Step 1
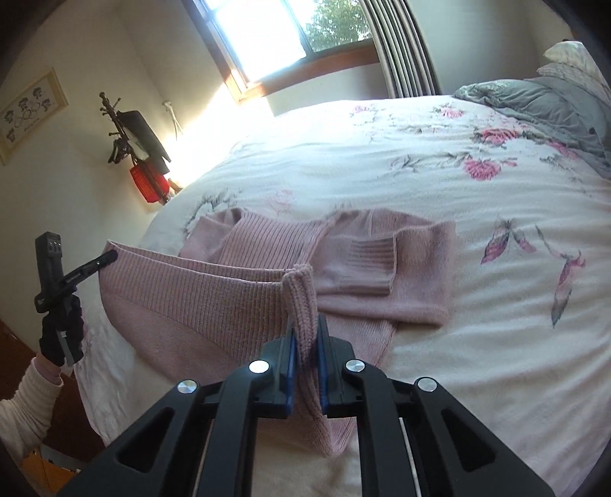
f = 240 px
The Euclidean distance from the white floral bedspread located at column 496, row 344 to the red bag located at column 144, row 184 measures 2445mm.
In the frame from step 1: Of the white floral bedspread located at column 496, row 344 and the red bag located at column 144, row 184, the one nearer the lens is the white floral bedspread.
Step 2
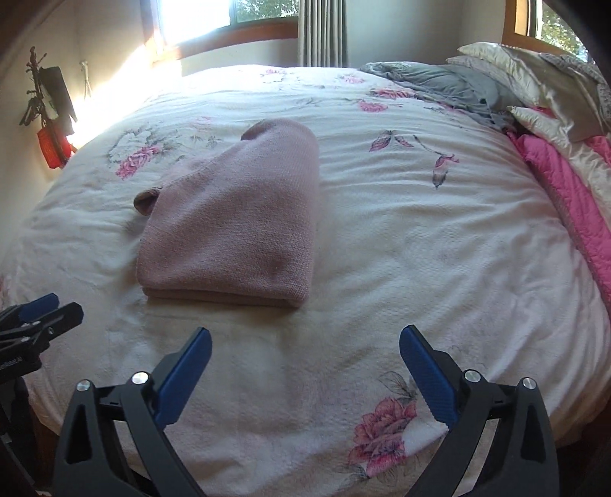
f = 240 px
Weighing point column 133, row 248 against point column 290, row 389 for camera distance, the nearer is point column 290, row 389.
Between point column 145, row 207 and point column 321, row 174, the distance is 269mm.
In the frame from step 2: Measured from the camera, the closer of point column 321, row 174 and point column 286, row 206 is point column 286, row 206.
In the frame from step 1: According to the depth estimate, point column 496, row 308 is 201mm from the camera.
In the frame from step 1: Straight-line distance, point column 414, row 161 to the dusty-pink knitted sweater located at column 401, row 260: 267mm.
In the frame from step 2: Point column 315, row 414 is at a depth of 180mm.
